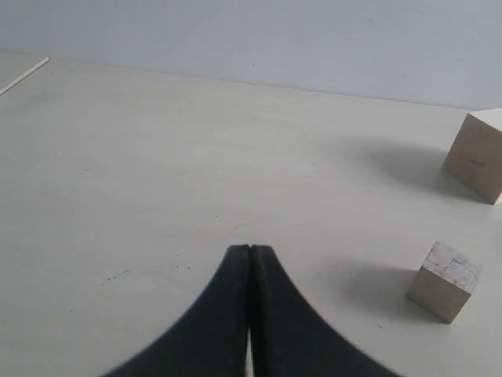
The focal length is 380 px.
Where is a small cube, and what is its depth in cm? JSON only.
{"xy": [443, 284], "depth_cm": 30.0}
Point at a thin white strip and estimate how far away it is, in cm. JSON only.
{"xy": [39, 64], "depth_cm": 63.0}
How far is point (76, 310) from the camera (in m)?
0.29
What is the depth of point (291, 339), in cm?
6.9
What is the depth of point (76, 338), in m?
0.27
